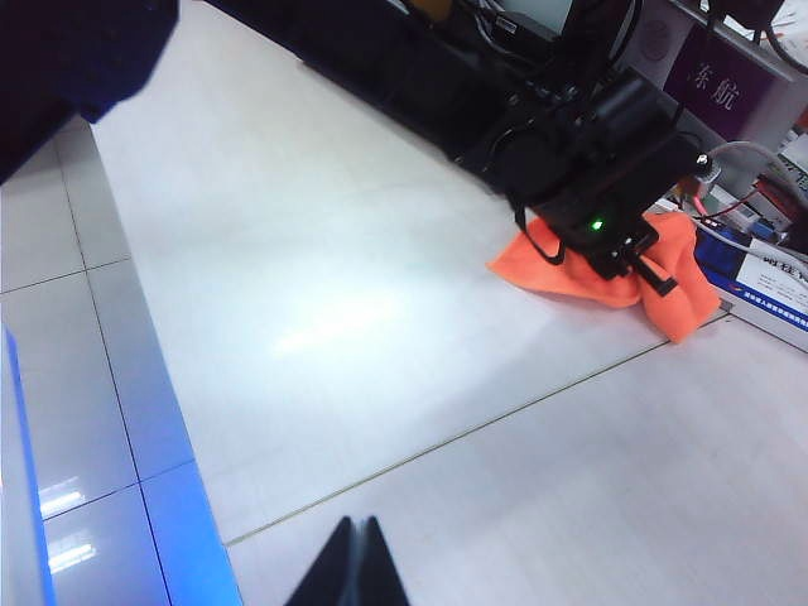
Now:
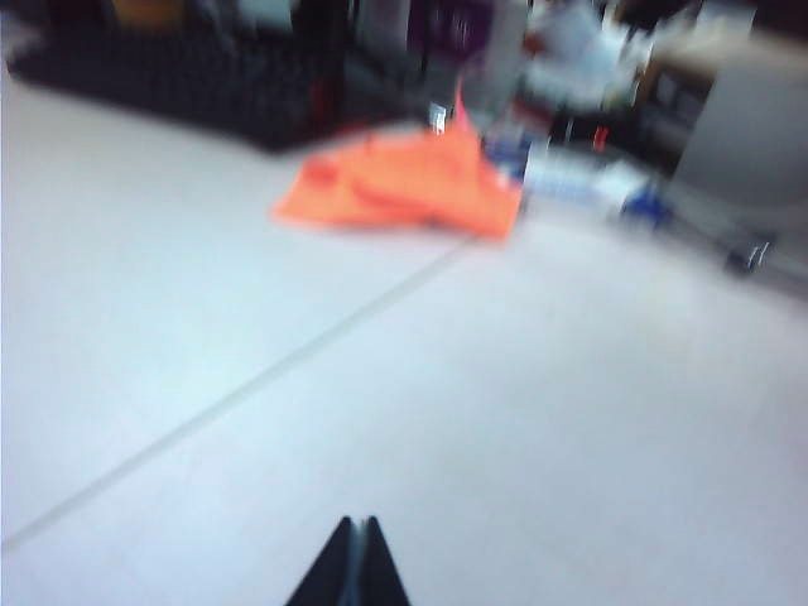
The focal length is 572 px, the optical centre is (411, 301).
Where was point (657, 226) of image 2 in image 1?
out of view
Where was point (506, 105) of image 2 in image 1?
[747, 189]
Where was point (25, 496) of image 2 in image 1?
[265, 495]
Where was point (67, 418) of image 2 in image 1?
[299, 435]
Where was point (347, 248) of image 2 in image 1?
[539, 320]
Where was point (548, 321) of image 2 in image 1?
[710, 458]
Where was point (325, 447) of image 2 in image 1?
[475, 527]
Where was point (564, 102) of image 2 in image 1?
out of view
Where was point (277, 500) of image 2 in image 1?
[430, 561]
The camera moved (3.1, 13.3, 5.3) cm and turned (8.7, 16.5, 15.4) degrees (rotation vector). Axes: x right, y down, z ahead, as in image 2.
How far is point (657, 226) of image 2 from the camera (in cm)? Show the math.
In image 1: out of view, so can't triangulate
Depth by eye ≈ 56.0 cm
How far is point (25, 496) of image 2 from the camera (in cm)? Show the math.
In image 1: (265, 495)
Lens distortion: small
Corrected for the turn = (265, 495) rotated by (-8.7, -16.5, -15.4) degrees = (137, 692)
Disparity in y = 692 − 496 = 196 px
Pixels from centre = 692 − 301 = 391 px
Depth = (focal length × move down − pixels from centre × move ahead) / disparity = (572 × 13.3 − 391 × 5.3) / 196 = (7607.6 − 2072.3) / 196 = 5535.3 / 196 = 28.2 cm
